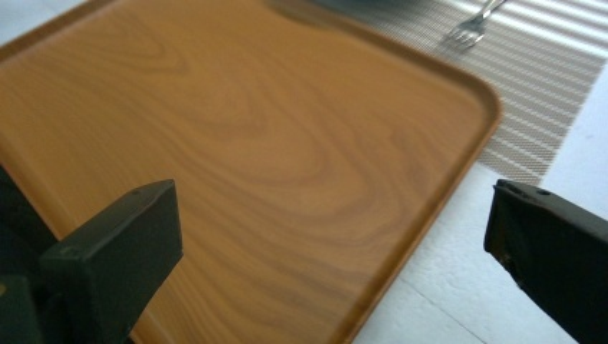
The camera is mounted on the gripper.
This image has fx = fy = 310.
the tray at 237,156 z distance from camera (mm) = 214
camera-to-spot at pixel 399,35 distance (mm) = 273
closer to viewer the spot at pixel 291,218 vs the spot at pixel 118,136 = spot at pixel 291,218
